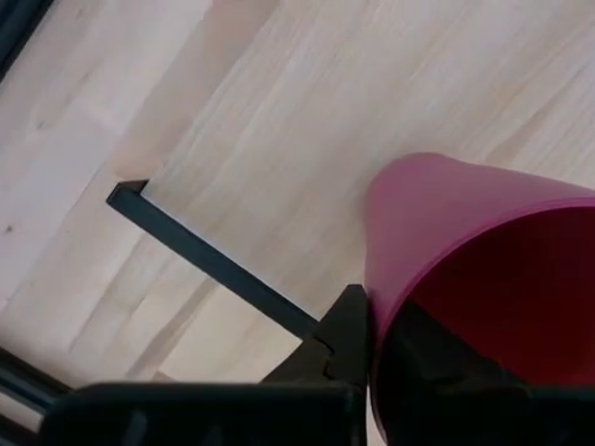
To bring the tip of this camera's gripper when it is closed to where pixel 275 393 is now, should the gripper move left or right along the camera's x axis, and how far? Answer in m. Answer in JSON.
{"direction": "left", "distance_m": 0.020}

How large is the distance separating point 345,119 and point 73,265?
0.895 ft

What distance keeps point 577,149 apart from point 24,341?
527mm

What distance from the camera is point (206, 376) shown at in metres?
0.376

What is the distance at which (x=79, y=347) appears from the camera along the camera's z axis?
36.9 cm

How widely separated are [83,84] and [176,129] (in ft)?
0.262

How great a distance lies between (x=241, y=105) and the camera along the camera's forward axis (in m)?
0.226

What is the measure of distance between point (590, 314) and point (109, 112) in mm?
353

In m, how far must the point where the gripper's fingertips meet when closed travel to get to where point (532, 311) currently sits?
0.080

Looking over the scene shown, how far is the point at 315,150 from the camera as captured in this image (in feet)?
0.761

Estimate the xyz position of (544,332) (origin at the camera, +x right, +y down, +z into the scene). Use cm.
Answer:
(8.9, 4.0, 13.7)

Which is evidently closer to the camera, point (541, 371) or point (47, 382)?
point (541, 371)

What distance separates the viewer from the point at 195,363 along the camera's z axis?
0.374m

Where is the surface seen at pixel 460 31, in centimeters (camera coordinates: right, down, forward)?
(9.5, -11.2, 22.8)

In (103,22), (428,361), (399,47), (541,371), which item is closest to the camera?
(428,361)

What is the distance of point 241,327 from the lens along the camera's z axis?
1.216 feet

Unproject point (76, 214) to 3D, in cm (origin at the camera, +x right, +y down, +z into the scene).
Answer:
(-18.7, -0.7, 35.3)

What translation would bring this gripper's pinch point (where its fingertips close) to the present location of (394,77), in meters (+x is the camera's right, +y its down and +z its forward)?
(0.039, -0.105, 0.121)

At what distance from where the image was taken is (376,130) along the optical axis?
0.234 metres

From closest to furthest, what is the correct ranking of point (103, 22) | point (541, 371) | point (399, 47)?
point (541, 371), point (399, 47), point (103, 22)

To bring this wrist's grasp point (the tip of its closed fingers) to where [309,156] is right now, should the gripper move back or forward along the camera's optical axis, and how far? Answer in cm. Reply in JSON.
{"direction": "forward", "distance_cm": 12.4}

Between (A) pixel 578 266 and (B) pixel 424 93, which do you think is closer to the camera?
(A) pixel 578 266

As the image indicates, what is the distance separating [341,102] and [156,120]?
18.4 cm

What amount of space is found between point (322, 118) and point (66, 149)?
23.5 centimetres

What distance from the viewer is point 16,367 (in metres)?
0.361

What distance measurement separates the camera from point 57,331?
36.7cm

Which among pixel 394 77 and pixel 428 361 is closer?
pixel 428 361
